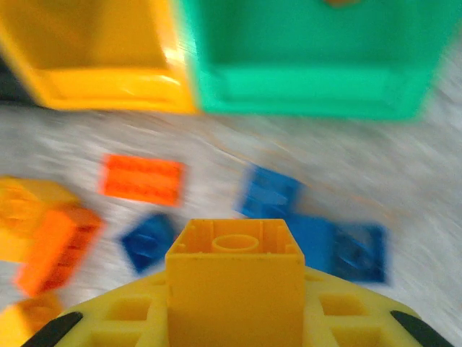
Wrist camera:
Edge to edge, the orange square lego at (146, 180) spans 31 millimeters.
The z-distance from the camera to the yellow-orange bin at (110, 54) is 223 millimeters.
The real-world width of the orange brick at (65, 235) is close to 38 millimeters.
